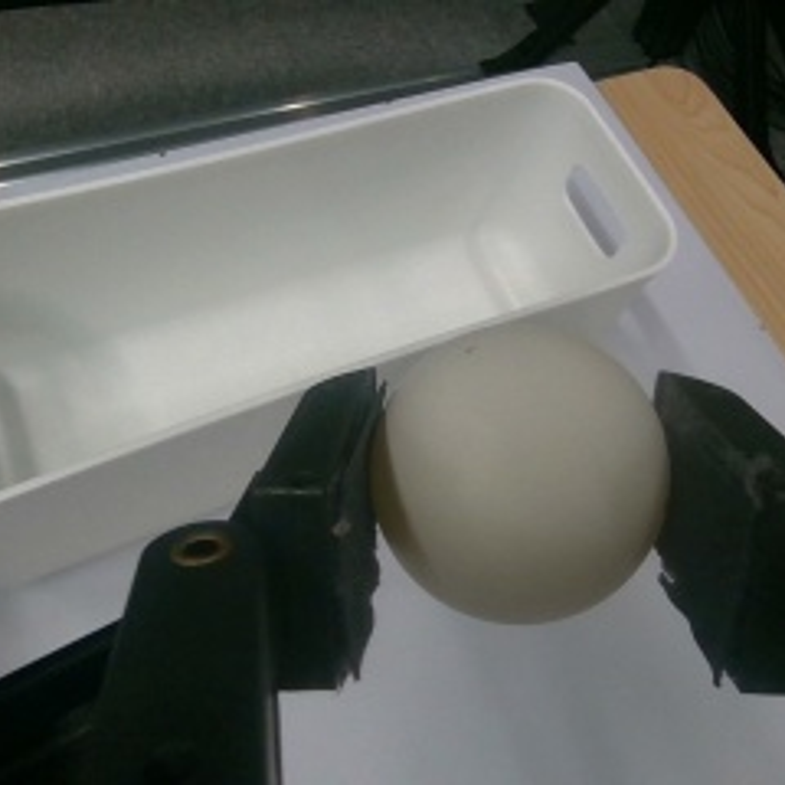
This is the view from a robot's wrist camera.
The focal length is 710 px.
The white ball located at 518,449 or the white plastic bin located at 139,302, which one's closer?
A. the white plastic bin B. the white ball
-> B
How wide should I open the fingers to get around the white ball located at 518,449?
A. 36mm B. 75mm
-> A
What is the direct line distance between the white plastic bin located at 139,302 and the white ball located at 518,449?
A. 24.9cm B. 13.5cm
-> A
